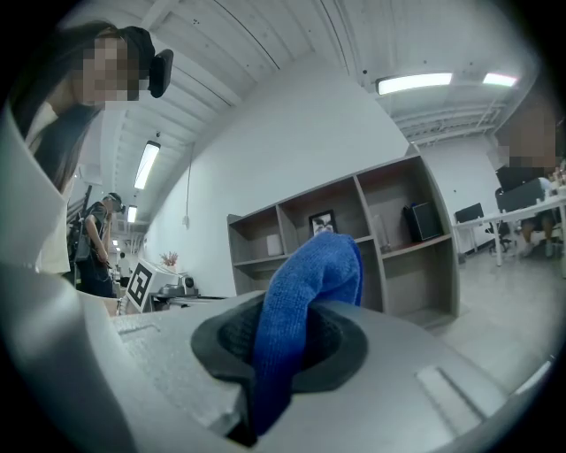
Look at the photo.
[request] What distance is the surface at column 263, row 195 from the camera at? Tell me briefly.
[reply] Depth: 813 mm.
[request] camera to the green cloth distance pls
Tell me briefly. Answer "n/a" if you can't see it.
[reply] n/a
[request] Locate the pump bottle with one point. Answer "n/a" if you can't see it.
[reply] n/a
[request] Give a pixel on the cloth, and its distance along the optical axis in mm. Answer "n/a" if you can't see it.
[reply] column 309, row 274, 80 mm
